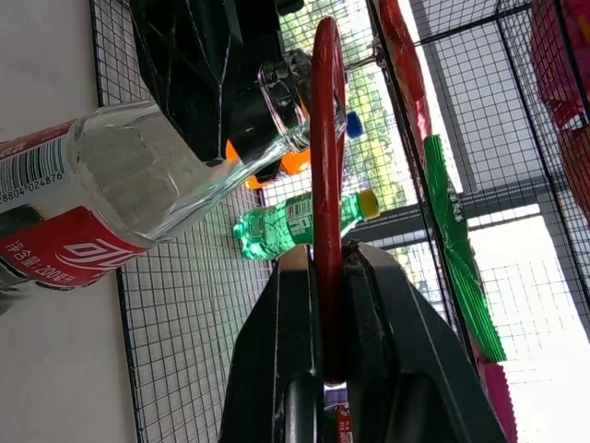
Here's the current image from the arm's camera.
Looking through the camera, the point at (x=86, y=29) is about 26 centimetres away.
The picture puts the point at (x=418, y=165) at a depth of 25 centimetres.
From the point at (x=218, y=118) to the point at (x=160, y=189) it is 4 centimetres.
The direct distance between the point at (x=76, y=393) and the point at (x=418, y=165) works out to 25 centimetres.
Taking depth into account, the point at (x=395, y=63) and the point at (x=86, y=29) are 23 centimetres apart.
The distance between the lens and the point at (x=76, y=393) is 19 centimetres.
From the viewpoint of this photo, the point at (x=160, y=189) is 12 centimetres away.
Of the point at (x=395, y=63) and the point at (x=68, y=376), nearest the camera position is the point at (x=68, y=376).
